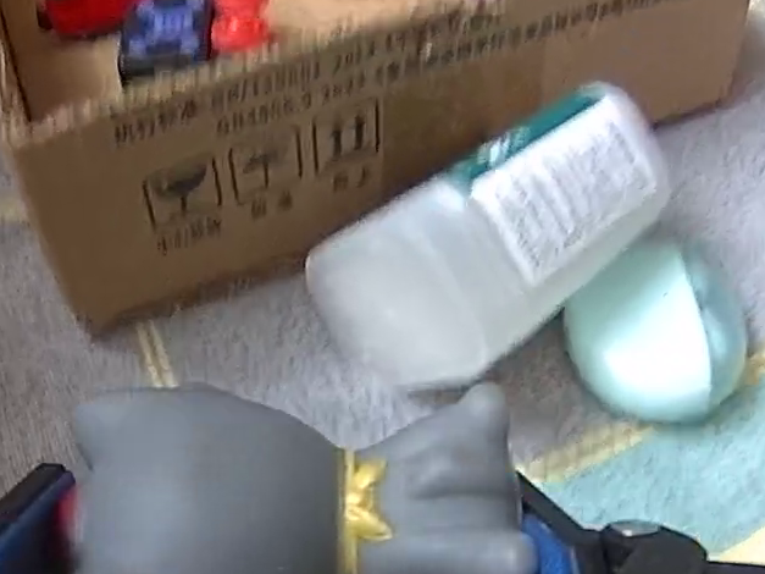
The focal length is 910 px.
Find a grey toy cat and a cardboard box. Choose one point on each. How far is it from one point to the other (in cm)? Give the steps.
Grey toy cat: at (232, 541), depth ~ 12.0 cm
Cardboard box: at (171, 188), depth ~ 23.7 cm
Gap in the image plane ~ 6.2 cm
Depth gap = 23.7 - 12.0 = 11.7 cm
Total distance = sqrt(gap in the image plane**2 + depth gap**2) = sqrt(6.2**2 + 11.7**2) = 13.2 cm
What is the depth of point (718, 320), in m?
0.226
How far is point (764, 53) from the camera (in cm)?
34.0
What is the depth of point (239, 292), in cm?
27.3
